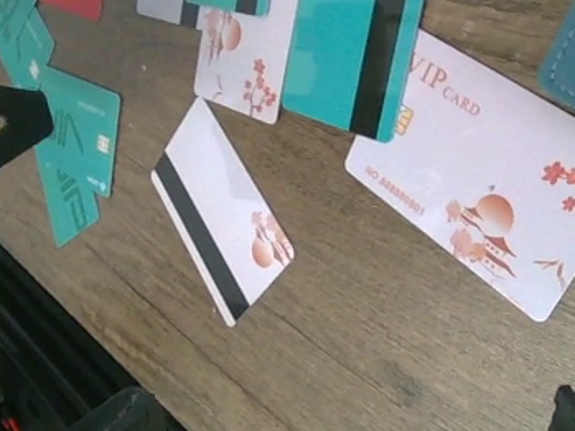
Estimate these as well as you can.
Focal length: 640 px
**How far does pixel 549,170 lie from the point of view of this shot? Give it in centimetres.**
16.9 centimetres

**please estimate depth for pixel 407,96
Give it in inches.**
7.9 inches

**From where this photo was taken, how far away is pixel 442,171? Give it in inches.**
7.6 inches

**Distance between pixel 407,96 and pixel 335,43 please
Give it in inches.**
1.4 inches

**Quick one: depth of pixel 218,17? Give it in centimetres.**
26.5 centimetres

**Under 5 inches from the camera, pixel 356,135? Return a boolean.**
False

